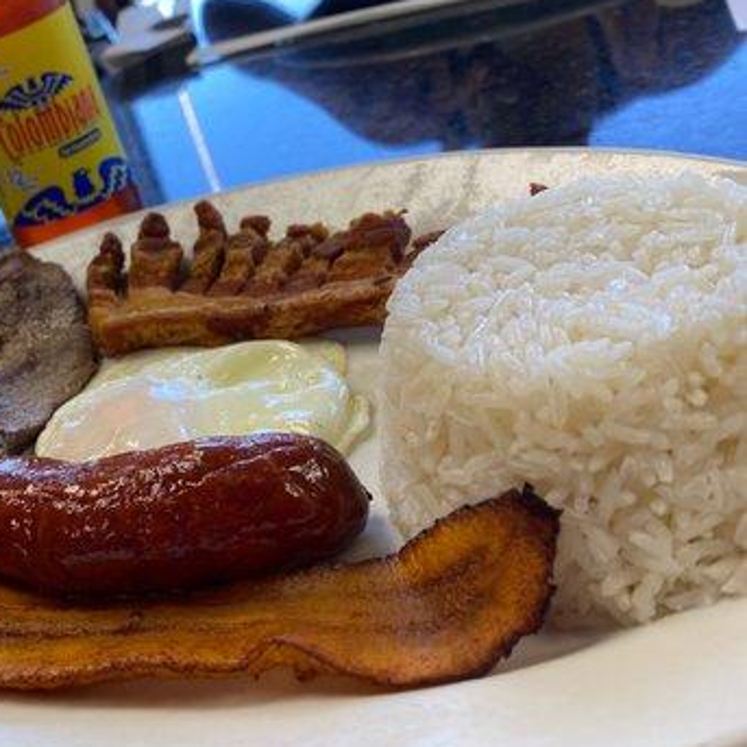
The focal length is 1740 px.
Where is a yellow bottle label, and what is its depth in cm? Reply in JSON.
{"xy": [38, 120], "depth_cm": 60.8}
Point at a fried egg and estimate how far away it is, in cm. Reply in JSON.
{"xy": [207, 397], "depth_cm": 51.4}
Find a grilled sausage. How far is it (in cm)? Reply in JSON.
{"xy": [157, 517], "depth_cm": 41.8}
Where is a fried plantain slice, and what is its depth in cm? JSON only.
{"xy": [177, 634], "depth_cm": 40.7}
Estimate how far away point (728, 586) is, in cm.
38.3
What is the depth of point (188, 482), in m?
0.420
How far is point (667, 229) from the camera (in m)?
0.426
